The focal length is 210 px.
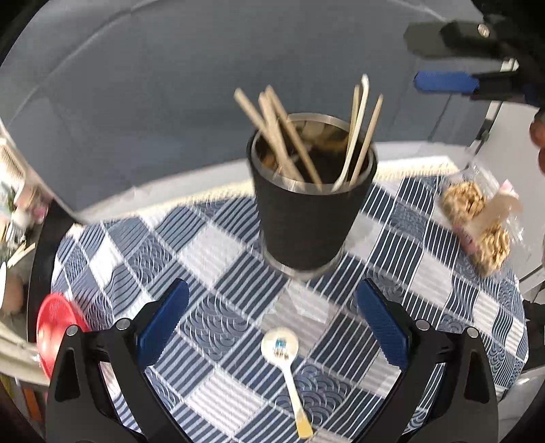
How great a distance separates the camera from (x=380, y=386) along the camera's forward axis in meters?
0.170

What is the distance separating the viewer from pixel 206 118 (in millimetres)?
280

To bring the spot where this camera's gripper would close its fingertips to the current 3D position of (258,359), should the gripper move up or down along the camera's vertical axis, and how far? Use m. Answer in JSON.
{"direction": "down", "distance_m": 0.126}

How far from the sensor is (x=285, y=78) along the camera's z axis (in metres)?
0.248

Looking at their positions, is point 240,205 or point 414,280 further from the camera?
point 240,205

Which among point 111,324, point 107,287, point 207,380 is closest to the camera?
point 207,380

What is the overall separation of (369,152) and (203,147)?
270mm

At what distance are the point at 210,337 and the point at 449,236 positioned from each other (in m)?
0.404

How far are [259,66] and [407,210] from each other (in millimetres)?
321

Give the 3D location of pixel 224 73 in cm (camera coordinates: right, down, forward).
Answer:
(-6.2, -19.8, 22.4)

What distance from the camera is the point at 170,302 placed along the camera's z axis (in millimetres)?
85

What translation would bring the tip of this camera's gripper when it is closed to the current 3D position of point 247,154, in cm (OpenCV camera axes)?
(-1.8, -8.6, 2.5)

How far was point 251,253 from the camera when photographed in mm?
280

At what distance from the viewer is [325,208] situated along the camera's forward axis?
0.457 ft

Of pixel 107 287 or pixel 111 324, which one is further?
pixel 107 287

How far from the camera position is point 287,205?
0.146m

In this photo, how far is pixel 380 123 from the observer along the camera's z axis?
33.6 cm

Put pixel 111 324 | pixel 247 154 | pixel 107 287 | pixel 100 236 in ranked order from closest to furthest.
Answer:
pixel 247 154 → pixel 111 324 → pixel 107 287 → pixel 100 236

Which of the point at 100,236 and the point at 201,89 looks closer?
the point at 201,89

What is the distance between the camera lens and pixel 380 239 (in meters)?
0.278

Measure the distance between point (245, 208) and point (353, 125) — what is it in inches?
8.06

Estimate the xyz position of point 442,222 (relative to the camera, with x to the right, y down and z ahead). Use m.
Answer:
(0.306, 0.002, 0.282)

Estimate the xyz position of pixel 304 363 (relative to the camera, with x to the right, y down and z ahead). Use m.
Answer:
(0.038, 0.164, 0.200)

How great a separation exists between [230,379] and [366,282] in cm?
20.4

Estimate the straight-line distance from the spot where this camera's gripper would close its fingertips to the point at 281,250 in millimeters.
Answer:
90

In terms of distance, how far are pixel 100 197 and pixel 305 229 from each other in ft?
1.456

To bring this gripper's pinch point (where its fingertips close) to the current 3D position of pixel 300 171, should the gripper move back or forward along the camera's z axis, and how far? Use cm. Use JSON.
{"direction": "forward", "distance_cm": 7.5}
